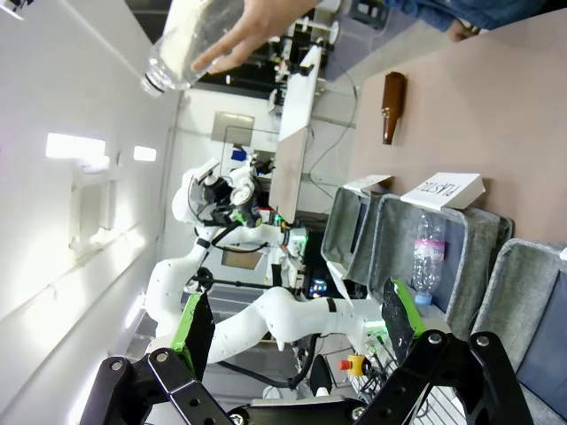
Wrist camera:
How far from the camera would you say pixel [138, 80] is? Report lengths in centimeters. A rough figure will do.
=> 350
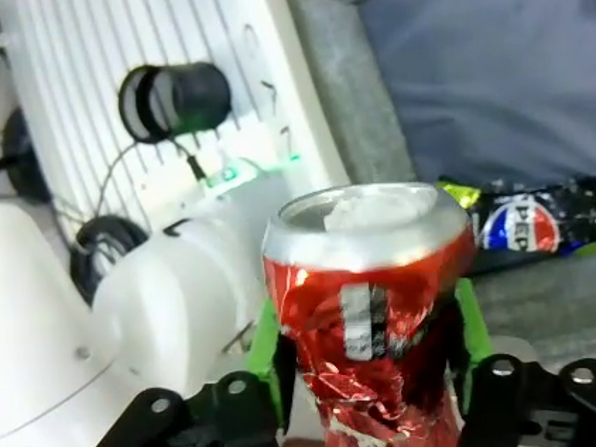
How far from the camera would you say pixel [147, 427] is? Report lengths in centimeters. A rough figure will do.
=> 10
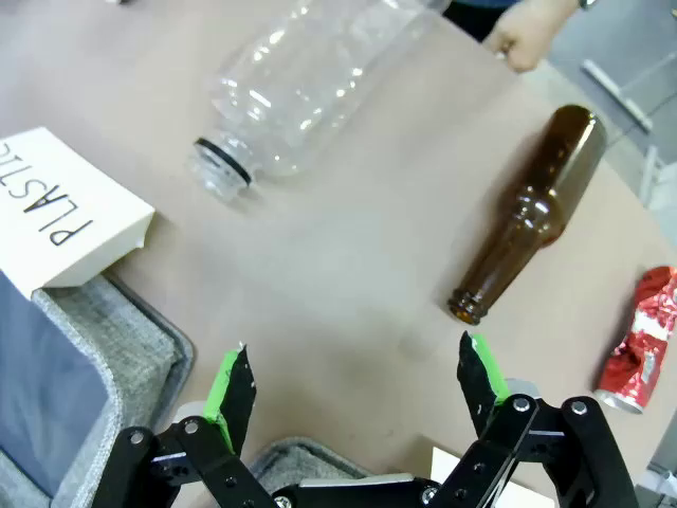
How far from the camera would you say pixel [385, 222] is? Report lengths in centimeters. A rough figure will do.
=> 26
